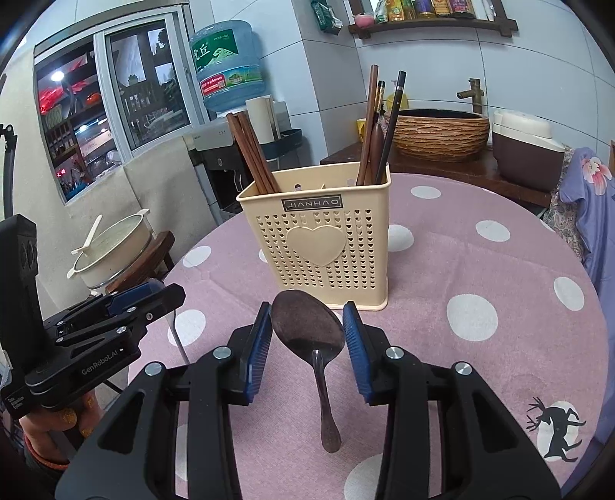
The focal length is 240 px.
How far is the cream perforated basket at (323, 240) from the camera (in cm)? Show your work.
True size ≈ 12.9 cm
Edges: (254, 233), (387, 236)
Size in the image = √((387 − 254)² + (236 − 233)²) = 133 px
Depth = focal length × true size ÷ size in the image = 240 × 12.9 ÷ 133 = 23.3 cm
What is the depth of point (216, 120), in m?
0.735
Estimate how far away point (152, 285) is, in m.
0.173
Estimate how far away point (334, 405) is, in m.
0.182
